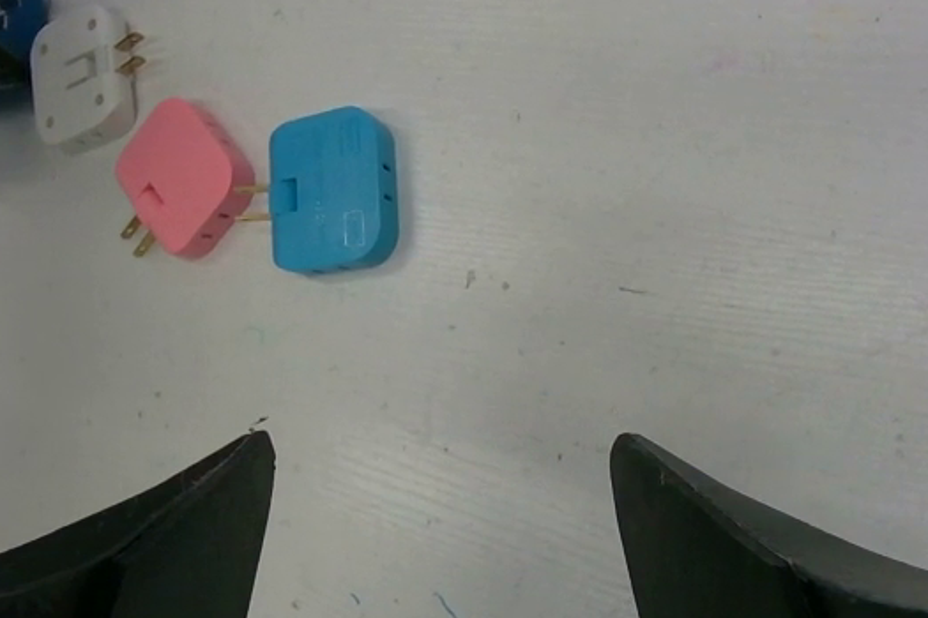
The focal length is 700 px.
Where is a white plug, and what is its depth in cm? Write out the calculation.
Pixel: (85, 66)
Endpoints: (83, 8), (93, 147)
Size in pixels = sqrt((93 - 83)**2 + (147 - 8)**2) = 139 px
Real size ~ 6.8 cm
Depth = focal length * real size / size in pixels = 700 * 6.8 / 139 = 34.2 cm
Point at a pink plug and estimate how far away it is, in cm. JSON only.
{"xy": [188, 180], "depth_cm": 31.4}
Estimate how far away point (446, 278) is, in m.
0.279
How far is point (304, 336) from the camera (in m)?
0.305
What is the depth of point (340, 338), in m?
0.298
